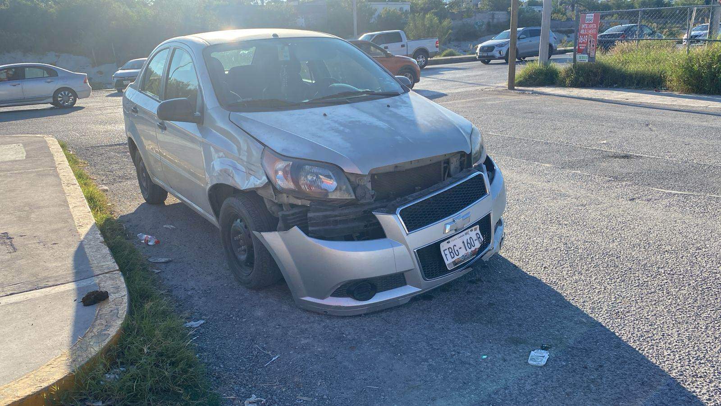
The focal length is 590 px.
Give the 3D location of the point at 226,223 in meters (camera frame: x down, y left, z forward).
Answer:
(0.15, 0.96, 4.21)

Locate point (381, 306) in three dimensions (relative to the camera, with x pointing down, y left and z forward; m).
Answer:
(0.63, -0.13, 3.56)

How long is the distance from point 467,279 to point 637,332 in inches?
46.3

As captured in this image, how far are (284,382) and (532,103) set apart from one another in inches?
449

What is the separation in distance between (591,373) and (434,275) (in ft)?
3.46

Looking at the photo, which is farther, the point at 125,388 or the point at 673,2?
the point at 673,2

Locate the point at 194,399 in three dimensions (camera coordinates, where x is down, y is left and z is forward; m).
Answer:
(0.97, 0.82, 2.90)

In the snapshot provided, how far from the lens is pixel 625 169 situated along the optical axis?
693cm

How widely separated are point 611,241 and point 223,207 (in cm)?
307

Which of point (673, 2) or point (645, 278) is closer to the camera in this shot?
point (645, 278)

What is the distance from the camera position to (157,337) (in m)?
3.36

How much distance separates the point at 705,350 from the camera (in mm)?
3129

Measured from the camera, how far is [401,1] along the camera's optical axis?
76750 mm

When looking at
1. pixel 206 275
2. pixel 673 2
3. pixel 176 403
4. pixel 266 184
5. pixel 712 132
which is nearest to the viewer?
pixel 176 403

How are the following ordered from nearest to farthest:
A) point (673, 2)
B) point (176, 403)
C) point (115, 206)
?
point (176, 403) < point (115, 206) < point (673, 2)

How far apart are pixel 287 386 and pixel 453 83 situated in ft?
56.7

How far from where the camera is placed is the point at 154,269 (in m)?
4.70

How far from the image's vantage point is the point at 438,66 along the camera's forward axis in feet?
97.1

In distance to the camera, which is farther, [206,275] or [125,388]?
[206,275]

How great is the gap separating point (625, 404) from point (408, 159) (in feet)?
5.80

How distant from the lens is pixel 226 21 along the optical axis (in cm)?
4878

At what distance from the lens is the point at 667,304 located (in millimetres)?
3650

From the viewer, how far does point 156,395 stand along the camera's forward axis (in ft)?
9.62
